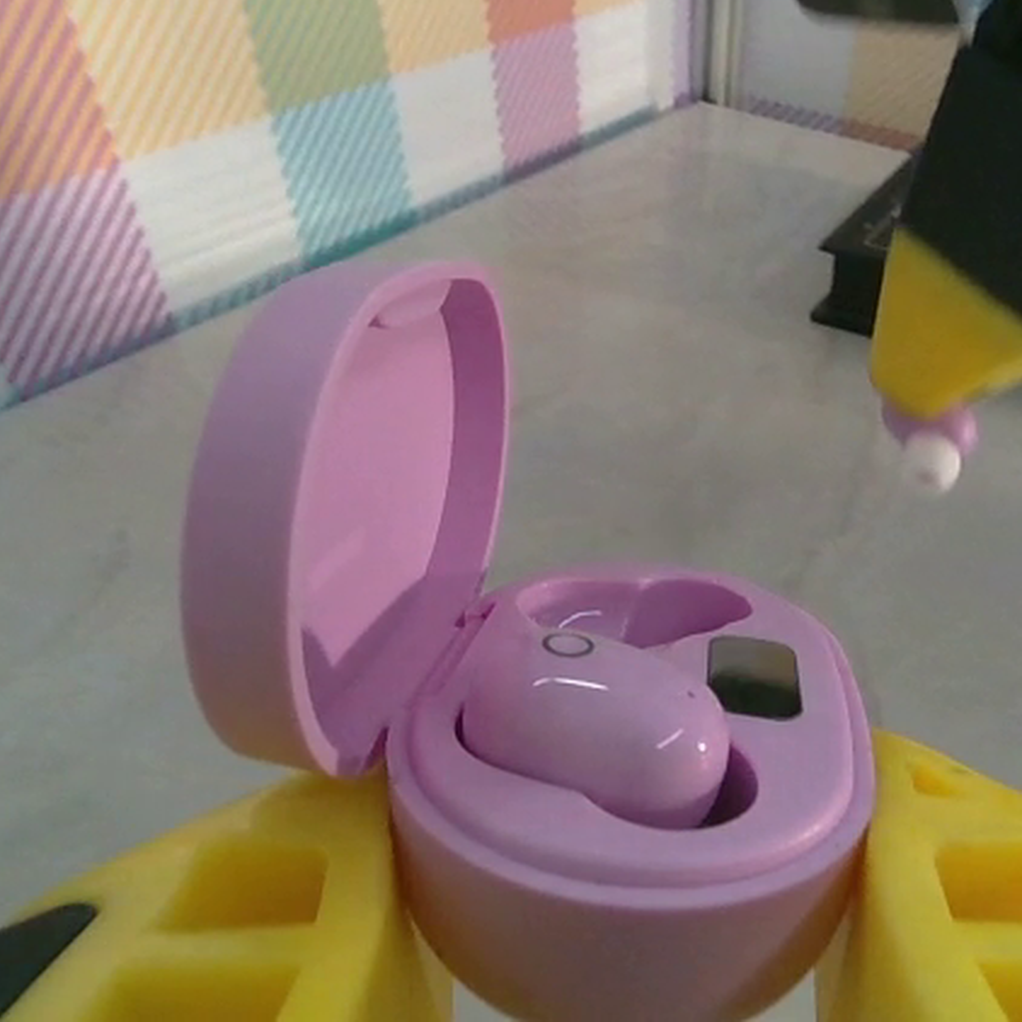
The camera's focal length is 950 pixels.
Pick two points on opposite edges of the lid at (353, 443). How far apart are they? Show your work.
True size ≈ 3.6 cm
Edge pixels: (295, 767), (386, 267)
Apparent size = √((386 − 295)² + (767 − 267)²) = 508 px
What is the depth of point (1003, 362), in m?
0.172
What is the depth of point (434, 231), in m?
0.587
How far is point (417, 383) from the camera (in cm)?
9.9
